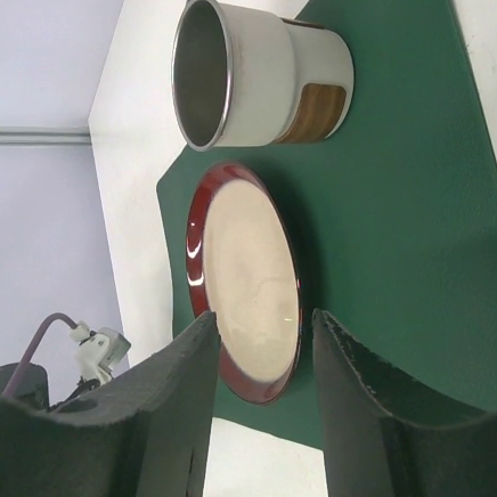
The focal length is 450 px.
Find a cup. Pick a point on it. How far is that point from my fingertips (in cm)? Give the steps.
Where the fingertips would meet: at (266, 319), depth ≈ 14.9 cm
Cup: at (262, 79), depth ≈ 21.7 cm
Forward = object depth - fingertip depth = 21.7 - 14.9 = 6.8 cm
Right of the fingertips ≈ -0.2 cm
Down from the fingertips ≈ -10.9 cm
Straight-line distance = sqrt(forward^2 + right^2 + down^2) = sqrt(6.8^2 + (-0.2)^2 + (-10.9)^2) = 12.8 cm
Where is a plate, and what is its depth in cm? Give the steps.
Location: (239, 260)
Edge pixels: (219, 163), (267, 402)
Apparent span = sqrt((267 - 219)^2 + (402 - 163)^2) = 244 px
Actual span ≈ 19.4 cm
Distance = focal length * actual span / apparent span = 450 * 19.4 / 244 = 35.8 cm
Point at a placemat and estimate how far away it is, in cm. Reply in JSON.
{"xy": [391, 204], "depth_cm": 24.2}
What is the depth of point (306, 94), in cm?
23.6
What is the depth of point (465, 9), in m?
0.191
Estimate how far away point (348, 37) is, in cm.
25.4
